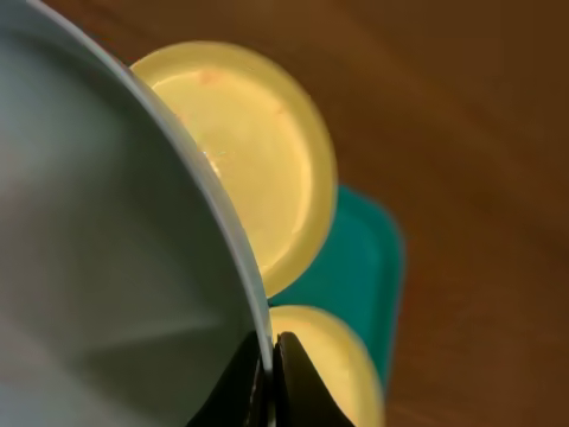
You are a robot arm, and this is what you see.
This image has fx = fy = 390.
Pick the farther one: the point at [373, 144] or the point at [46, 363]. The point at [373, 144]
What is the direct line distance between the point at [46, 363] and the point at [152, 129] in metres? Approx. 0.082 m
how far between the point at [373, 144] and the point at [61, 185]
[metres] Approx. 0.343 m
The point at [499, 247] to the point at [74, 246], how far in metres? Approx. 0.522 m
Find the distance between the point at [61, 185] and the camera. [metres] Approx. 0.108 m
Can you tell how far the point at [499, 247] is from the camera in metres? Approx. 0.506 m
I want to know how far the point at [74, 246] is from the camera. [metres] Approx. 0.110 m
